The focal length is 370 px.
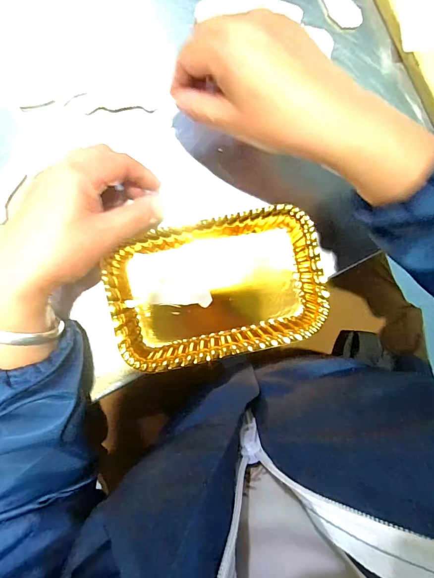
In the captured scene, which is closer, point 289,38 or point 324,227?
point 289,38

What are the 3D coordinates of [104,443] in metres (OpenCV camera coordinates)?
(-0.119, 0.163, 0.387)

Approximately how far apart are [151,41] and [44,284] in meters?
0.26

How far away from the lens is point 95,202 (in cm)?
26.3

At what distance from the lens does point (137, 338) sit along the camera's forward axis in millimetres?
333

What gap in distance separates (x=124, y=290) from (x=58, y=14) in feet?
0.85

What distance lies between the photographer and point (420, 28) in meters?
0.35

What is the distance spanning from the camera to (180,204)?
354 mm

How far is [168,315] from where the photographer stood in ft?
1.10

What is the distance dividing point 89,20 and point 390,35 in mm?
284

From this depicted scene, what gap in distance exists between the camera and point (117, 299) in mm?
319

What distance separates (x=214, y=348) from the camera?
0.33 m

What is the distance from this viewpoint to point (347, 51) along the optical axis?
361mm

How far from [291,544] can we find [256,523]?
18 millimetres

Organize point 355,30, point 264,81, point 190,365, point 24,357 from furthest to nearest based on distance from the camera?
point 355,30 > point 190,365 > point 24,357 > point 264,81

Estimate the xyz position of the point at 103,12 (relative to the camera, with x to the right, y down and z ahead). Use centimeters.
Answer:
(-10.5, -25.6, 33.9)

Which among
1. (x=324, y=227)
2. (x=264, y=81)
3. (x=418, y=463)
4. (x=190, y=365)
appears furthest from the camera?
(x=324, y=227)

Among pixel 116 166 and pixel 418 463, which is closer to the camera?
pixel 418 463

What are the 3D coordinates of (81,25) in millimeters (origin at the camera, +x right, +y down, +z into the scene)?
(-124, -241, 335)

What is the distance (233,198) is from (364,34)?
0.20 m

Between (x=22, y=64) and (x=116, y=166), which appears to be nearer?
(x=116, y=166)

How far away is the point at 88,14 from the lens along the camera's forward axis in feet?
1.10
